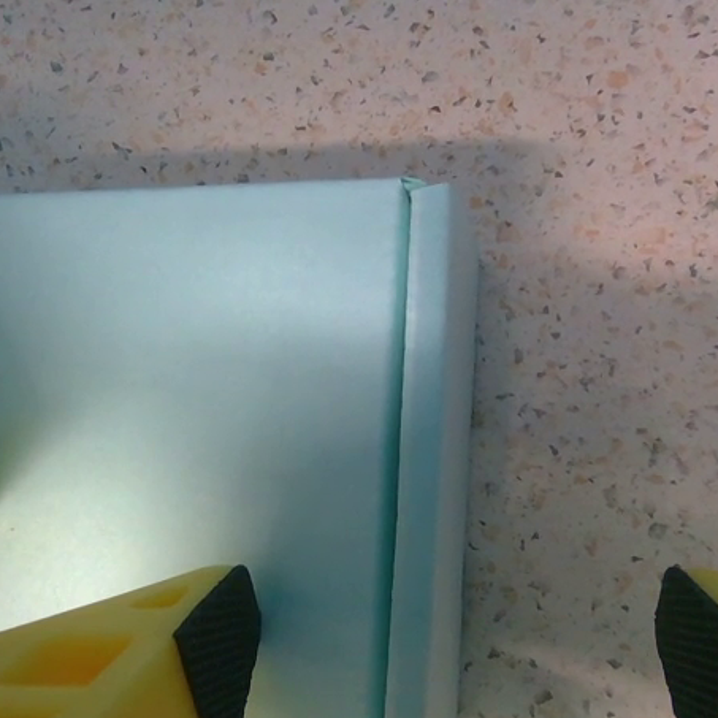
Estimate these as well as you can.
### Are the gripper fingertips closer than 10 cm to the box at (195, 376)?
yes

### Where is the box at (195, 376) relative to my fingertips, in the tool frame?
4.3 cm to the left, 2.6 cm up and 2.3 cm forward

